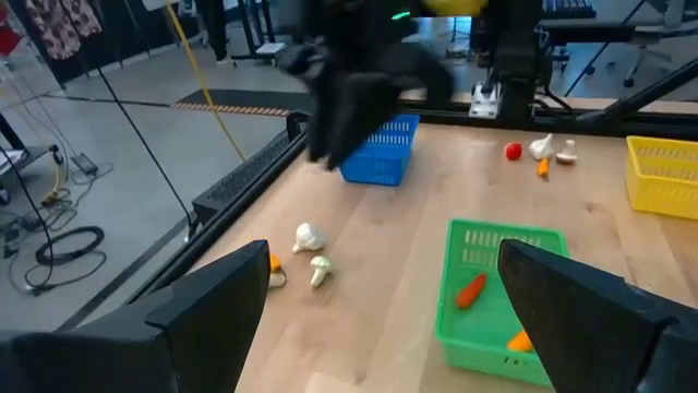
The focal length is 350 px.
**Imagine someone sliding the orange pepper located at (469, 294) over to the mushroom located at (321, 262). Right or left, in the image?**
left

**Should the gripper go down or up in the frame to widen its gap from the mushroom?**
up

